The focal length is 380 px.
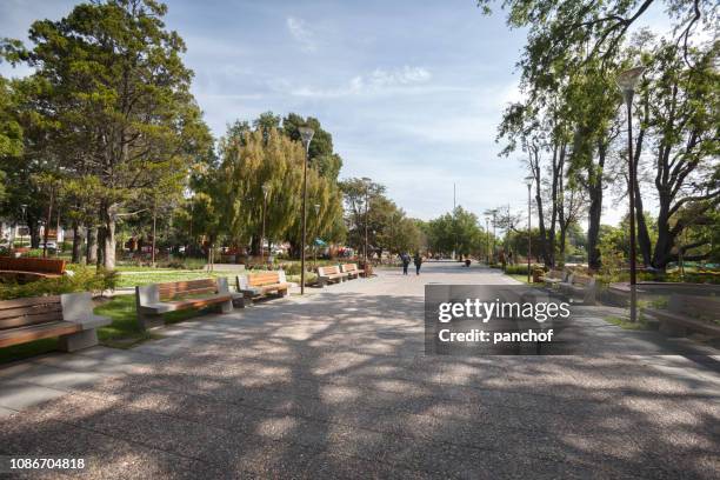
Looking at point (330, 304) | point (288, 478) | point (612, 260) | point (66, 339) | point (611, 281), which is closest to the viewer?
point (288, 478)

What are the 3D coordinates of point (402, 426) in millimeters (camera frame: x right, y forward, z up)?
(363, 3219, -1577)

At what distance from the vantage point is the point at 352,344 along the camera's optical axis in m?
6.05

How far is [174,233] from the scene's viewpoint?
4325 cm

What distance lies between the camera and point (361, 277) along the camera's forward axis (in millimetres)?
22781

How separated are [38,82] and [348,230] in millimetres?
34292

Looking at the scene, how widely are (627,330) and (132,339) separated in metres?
8.97

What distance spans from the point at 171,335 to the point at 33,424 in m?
3.22

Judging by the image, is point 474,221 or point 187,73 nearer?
point 187,73

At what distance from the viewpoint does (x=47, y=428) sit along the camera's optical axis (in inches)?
122

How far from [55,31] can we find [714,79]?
22472 mm

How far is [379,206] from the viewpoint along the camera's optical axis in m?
44.3

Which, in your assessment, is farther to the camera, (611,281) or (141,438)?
(611,281)

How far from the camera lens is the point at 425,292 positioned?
13891 millimetres

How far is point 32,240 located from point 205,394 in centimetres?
6065

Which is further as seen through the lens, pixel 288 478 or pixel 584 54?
pixel 584 54

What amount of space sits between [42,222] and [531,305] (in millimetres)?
64146

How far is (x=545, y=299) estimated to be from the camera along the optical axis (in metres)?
12.3

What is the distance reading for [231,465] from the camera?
261 centimetres

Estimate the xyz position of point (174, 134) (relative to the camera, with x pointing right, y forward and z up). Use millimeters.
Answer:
(-8102, 16641, 4604)

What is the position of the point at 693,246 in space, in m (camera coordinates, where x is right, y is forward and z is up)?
(18.86, 21.52, -0.37)

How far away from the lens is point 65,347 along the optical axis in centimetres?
524

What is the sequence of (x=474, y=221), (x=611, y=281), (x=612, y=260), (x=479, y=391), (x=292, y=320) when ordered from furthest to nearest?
(x=474, y=221) → (x=612, y=260) → (x=611, y=281) → (x=292, y=320) → (x=479, y=391)
